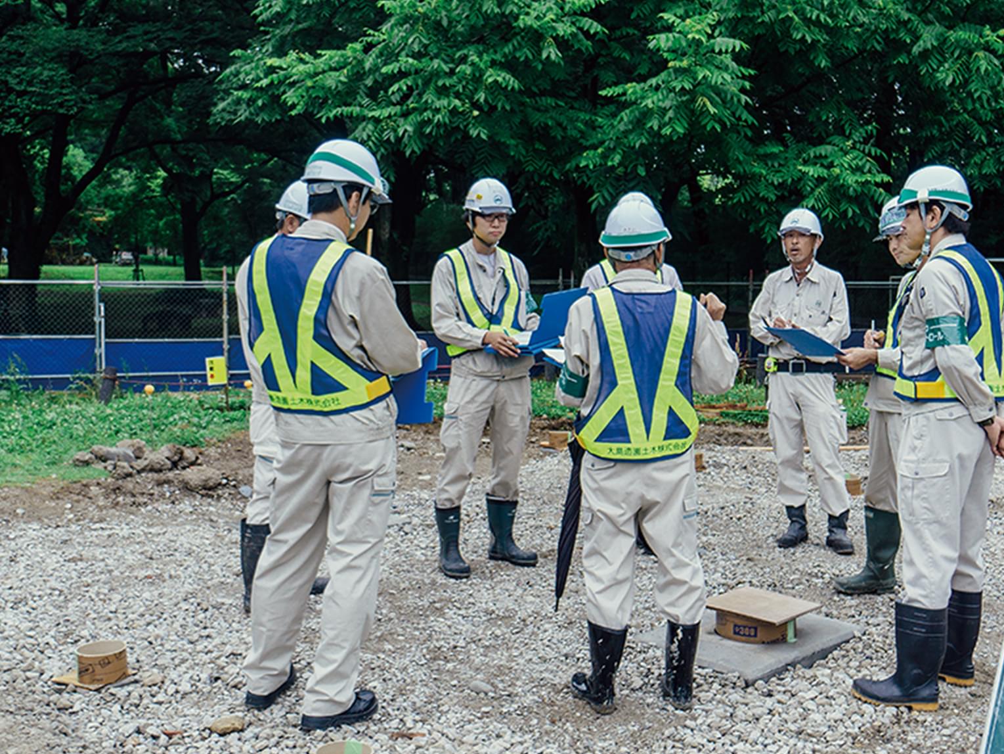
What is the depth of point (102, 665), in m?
4.652
